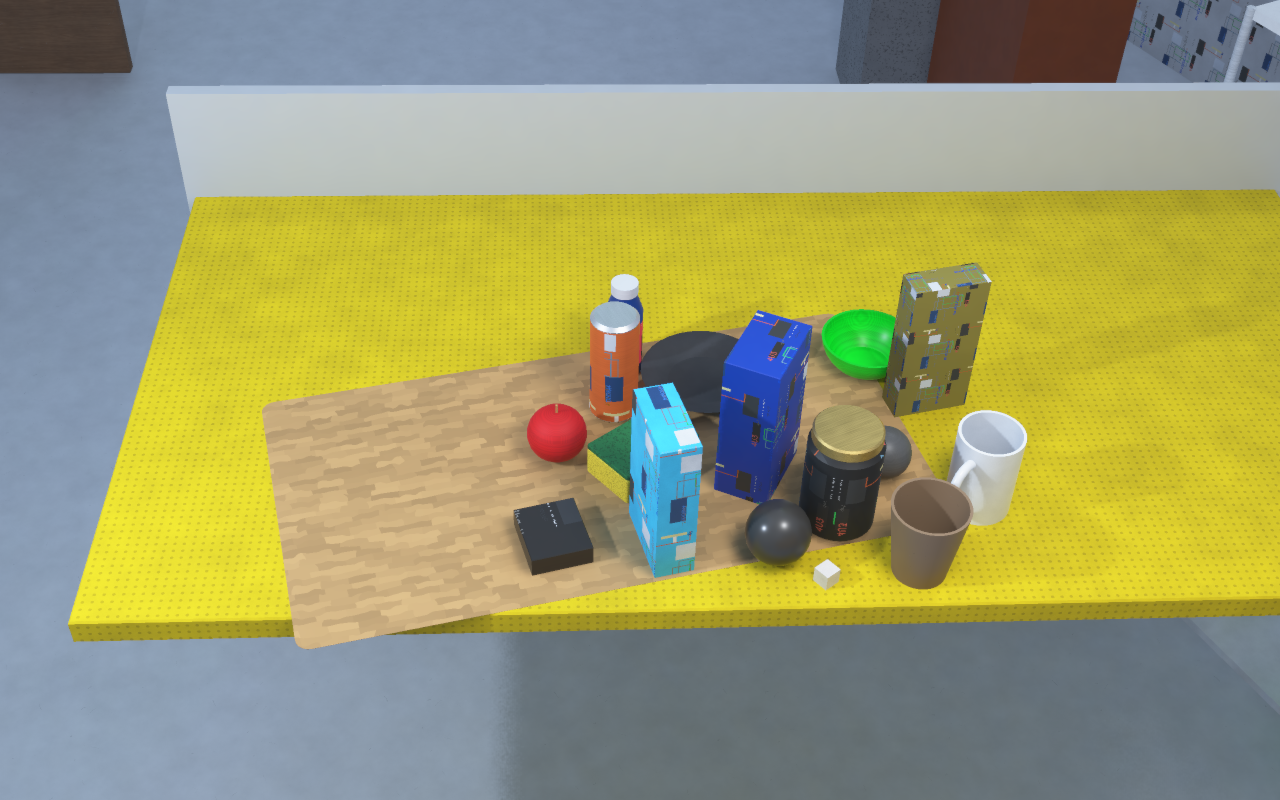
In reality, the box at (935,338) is 9 cm wide.
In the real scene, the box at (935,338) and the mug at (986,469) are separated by 18 cm, point to point.
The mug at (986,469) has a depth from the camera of 153 cm.
